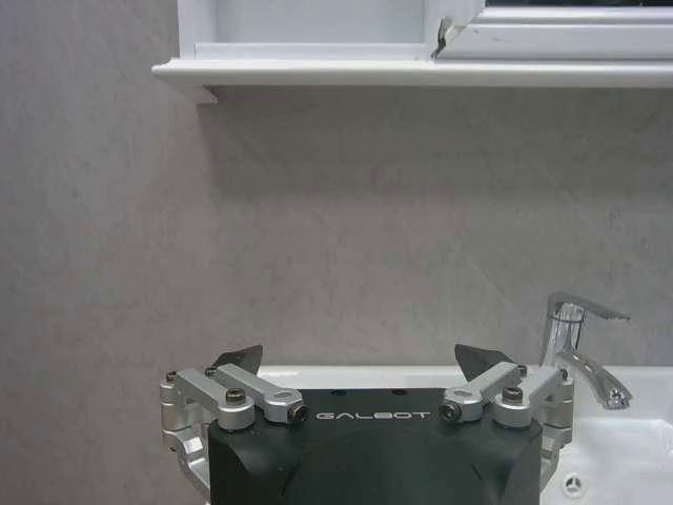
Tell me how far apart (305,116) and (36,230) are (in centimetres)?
41.0

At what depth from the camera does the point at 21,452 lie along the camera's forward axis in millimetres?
625

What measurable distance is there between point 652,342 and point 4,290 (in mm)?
937

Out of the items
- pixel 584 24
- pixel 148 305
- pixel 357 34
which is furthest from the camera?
pixel 148 305

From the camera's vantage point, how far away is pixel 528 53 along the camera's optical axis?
426 mm

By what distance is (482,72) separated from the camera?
422 millimetres

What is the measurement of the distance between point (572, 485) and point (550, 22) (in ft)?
1.702

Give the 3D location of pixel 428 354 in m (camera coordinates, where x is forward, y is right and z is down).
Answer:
(0.590, 0.129, 0.138)

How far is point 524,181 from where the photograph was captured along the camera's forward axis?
1.811ft

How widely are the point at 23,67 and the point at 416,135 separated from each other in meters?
0.529

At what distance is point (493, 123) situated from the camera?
54.1 centimetres

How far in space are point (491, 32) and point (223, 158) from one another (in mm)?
354

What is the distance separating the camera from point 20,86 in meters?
0.544

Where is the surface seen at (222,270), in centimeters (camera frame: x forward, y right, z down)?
(57.8, -16.2, 1.8)

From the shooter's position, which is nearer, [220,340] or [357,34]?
[357,34]

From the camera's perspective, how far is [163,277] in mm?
581

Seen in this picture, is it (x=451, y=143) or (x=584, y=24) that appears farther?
(x=451, y=143)

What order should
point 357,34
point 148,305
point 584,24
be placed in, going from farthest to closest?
point 148,305
point 357,34
point 584,24

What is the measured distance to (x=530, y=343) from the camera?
23.09 inches

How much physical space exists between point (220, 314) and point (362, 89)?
1.193ft

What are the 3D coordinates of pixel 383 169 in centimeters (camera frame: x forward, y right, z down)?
(55.3, 6.0, -11.8)

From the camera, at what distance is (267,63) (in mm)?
431

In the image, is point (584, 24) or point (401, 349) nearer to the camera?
point (584, 24)
